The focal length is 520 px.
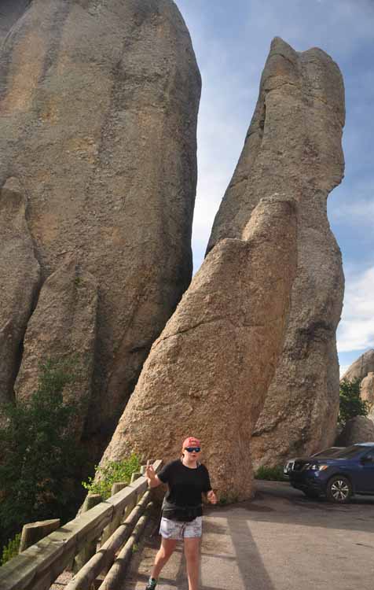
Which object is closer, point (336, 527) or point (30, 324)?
point (336, 527)

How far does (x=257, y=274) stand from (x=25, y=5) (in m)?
25.5

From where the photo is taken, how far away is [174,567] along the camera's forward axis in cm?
622

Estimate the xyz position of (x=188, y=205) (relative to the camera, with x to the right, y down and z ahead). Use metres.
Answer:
(0.09, -4.04, 23.64)

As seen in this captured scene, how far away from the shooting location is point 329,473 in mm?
12984

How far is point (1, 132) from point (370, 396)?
3974cm

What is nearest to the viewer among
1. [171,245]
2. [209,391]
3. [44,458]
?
[209,391]

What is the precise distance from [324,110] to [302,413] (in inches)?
604

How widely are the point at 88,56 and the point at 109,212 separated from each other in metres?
8.46

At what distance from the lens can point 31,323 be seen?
1748 centimetres

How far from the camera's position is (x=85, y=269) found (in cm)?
1958

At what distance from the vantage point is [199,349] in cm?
1204

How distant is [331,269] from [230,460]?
13.7 m

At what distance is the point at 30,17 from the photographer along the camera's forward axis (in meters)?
25.4

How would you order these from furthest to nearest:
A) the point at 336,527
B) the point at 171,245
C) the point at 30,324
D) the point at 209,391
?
the point at 171,245, the point at 30,324, the point at 209,391, the point at 336,527

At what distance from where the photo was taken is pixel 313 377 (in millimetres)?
20797

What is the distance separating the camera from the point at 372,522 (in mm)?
10148

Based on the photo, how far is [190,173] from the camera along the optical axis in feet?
80.3

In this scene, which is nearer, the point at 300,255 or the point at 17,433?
the point at 17,433

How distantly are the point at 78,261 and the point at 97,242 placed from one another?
41.4 inches

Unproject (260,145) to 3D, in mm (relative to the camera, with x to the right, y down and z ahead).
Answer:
(3647, -7391, 25938)

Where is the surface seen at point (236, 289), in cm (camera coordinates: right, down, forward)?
(124, -13, 1315)

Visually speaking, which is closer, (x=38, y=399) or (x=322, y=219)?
(x=38, y=399)
